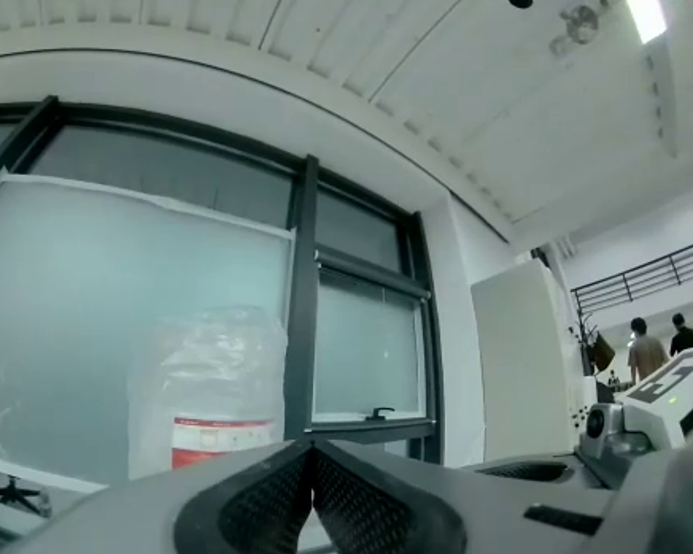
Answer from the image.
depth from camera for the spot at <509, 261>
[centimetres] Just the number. 216
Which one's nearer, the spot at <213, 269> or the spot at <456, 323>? spot at <213, 269>
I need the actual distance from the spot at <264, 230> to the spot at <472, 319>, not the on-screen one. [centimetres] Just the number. 120
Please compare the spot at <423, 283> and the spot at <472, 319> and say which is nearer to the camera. spot at <472, 319>
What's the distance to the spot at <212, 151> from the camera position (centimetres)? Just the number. 122
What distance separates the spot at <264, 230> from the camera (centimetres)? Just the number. 111
